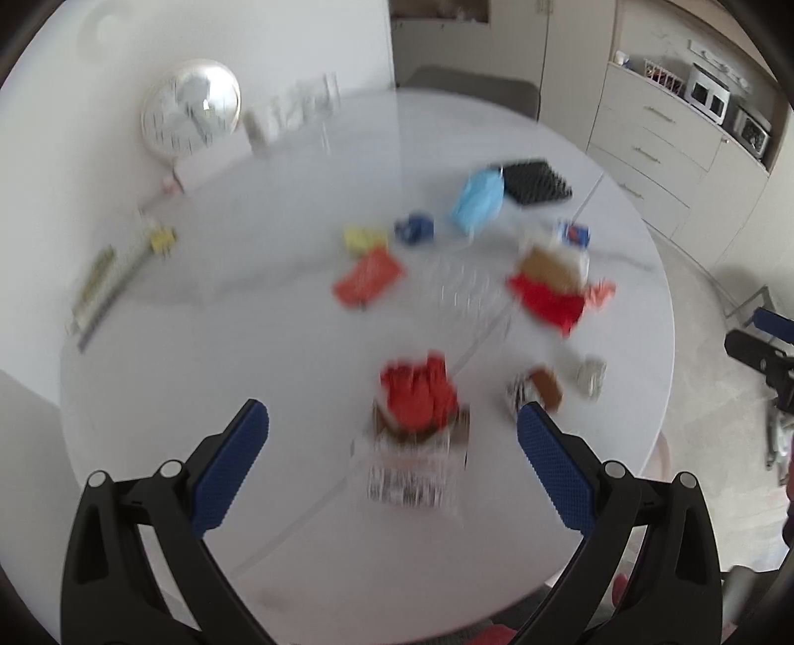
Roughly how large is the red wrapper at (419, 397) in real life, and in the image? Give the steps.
Actual span ≈ 6.4 cm
Opposite edges: (410, 360), (428, 432)
Apparent span = √((428 − 410)² + (432 − 360)²) = 74 px
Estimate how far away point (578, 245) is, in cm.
32.6
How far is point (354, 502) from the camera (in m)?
0.23
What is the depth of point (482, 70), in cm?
150.3
